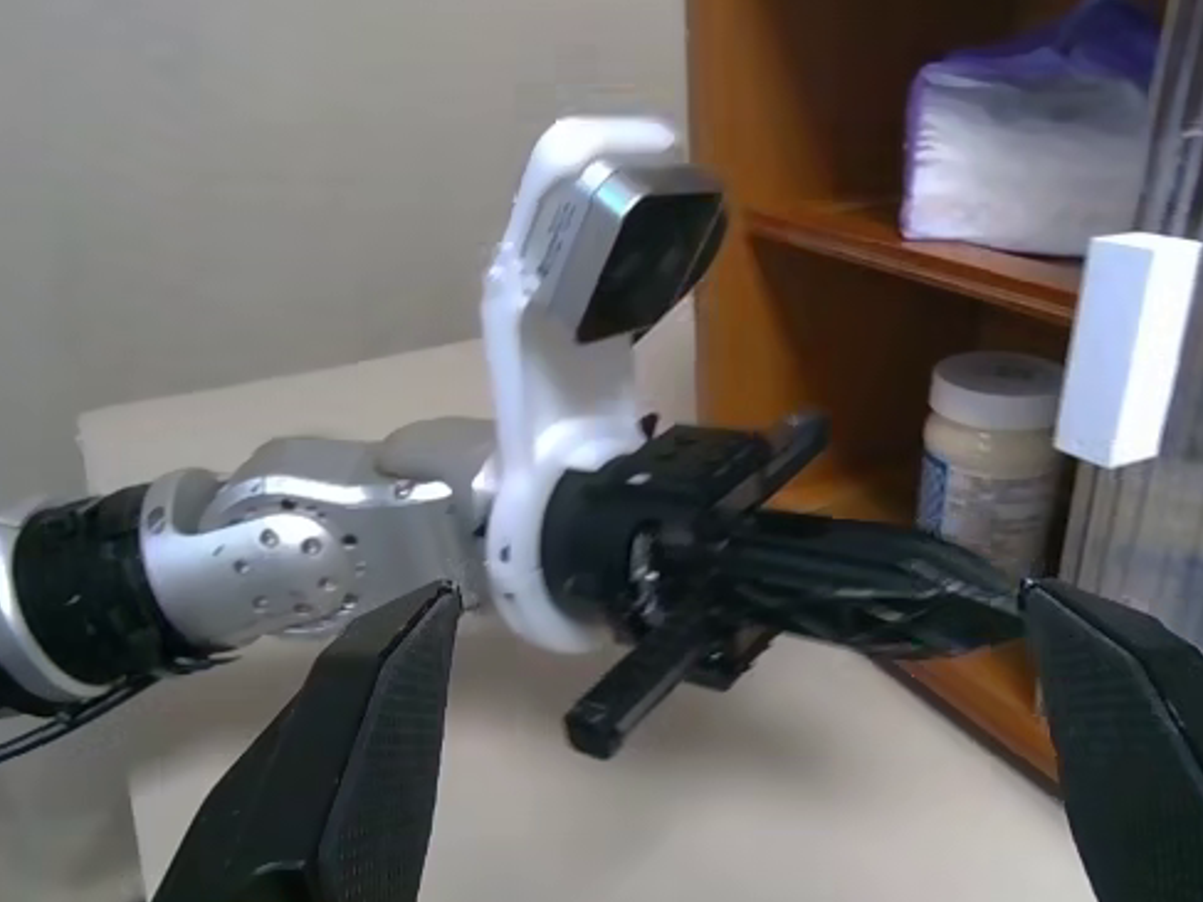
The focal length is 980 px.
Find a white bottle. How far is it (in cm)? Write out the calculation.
Location: (989, 470)
Opposite edges: (925, 458), (1058, 468)
Apparent size = √((1058 - 925)² + (468 - 458)²) = 133 px
Real size ≈ 4.8 cm
Depth = focal length · real size / apparent size = 980 · 4.8 / 133 = 35.4 cm
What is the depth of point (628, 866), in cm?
33.0
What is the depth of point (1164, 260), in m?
0.24
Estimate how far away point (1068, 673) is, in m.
0.10
